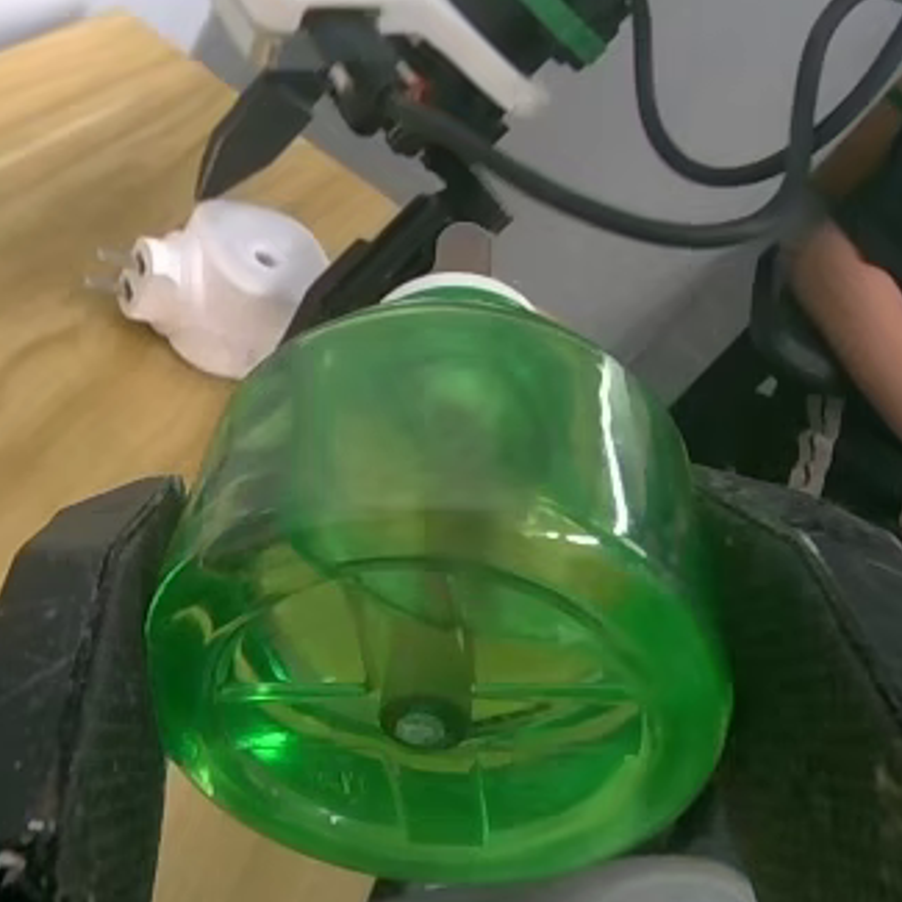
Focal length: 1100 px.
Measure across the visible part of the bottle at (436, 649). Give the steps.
Real size: about 4.9 cm
Edge pixels: (381, 307), (473, 879)
Size in pixels = sqrt((473 - 381)^2 + (879 - 307)^2) = 579 px
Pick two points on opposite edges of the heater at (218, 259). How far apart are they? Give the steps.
Real size: about 6.1 cm
Edge pixels: (160, 335), (260, 205)
Size in pixels = sqrt((260 - 160)^2 + (335 - 205)^2) = 164 px
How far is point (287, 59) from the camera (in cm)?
28.0
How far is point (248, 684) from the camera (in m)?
0.08
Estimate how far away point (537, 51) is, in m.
0.31
